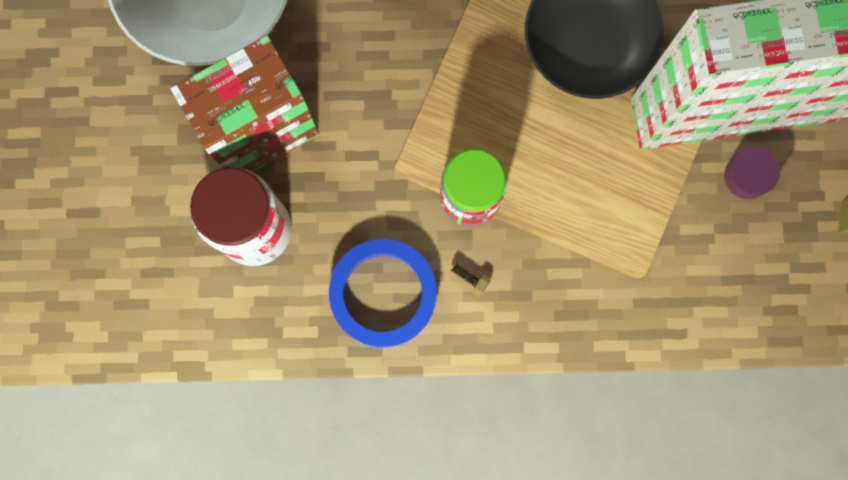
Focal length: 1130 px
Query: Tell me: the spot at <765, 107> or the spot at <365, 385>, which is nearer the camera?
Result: The spot at <765, 107>
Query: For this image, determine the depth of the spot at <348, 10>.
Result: 1145 mm
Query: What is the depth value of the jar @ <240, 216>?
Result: 968 mm
